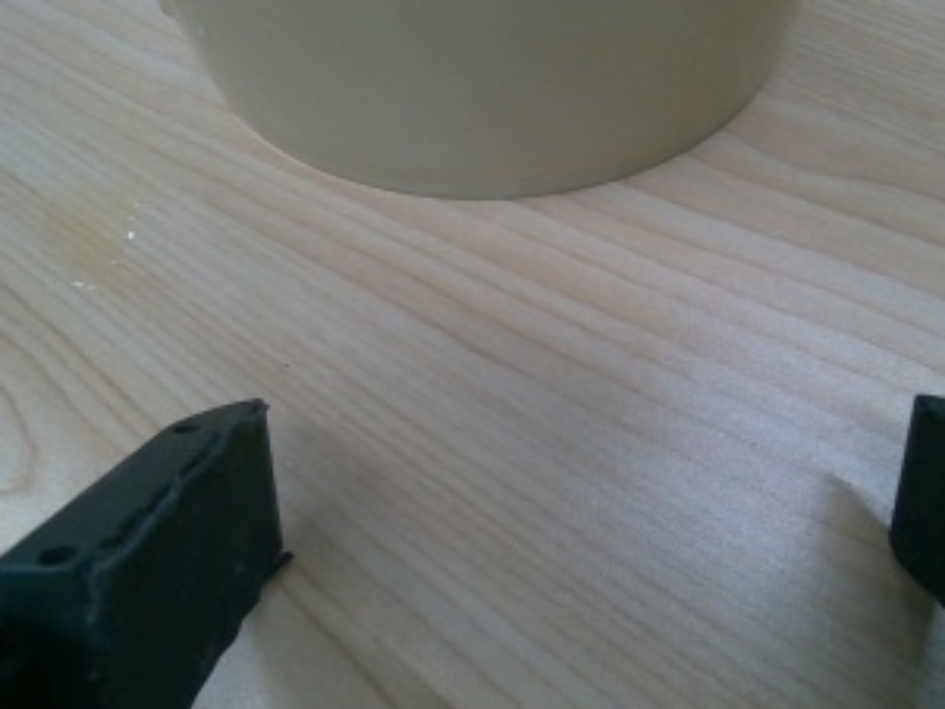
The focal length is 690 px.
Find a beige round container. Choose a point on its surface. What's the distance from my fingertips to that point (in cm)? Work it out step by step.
Where the fingertips would meet: pixel (577, 415), depth ≈ 11.2 cm
Beige round container: pixel (444, 98), depth ≈ 10.8 cm
Ahead = object depth - fingertip depth = 10.8 - 11.2 = -0.4 cm
Right of the fingertips ≈ -2.1 cm
Down from the fingertips ≈ -5.0 cm
Total distance = √(ahead² + right² + down²) = √((-0.4)² + (-2.1)² + (-5.0)²) = 5.4 cm
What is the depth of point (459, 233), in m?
0.125
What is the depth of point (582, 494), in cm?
10.2
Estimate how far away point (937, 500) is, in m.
0.077
